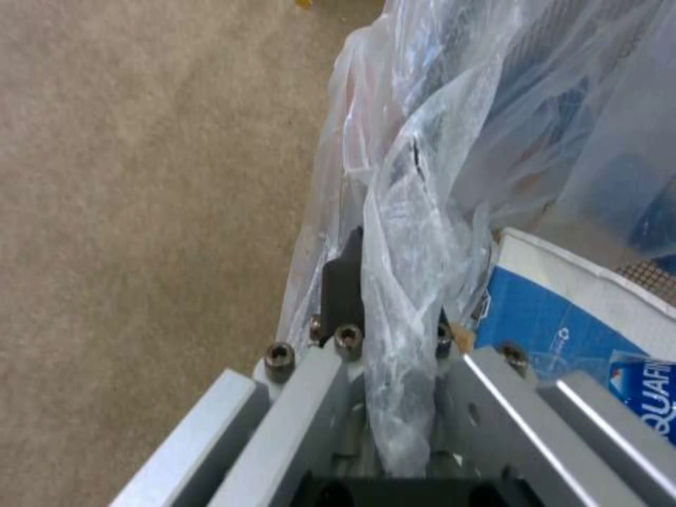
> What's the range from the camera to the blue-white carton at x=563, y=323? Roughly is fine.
Approximately 208 mm.
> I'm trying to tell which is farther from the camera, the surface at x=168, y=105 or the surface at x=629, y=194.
The surface at x=168, y=105.
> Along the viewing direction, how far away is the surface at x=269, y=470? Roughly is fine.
Approximately 62 mm.
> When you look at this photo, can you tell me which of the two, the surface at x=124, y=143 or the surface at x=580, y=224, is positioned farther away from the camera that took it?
The surface at x=124, y=143.
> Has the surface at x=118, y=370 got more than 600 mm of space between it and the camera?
No.
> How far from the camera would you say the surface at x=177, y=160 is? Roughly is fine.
Approximately 449 mm.
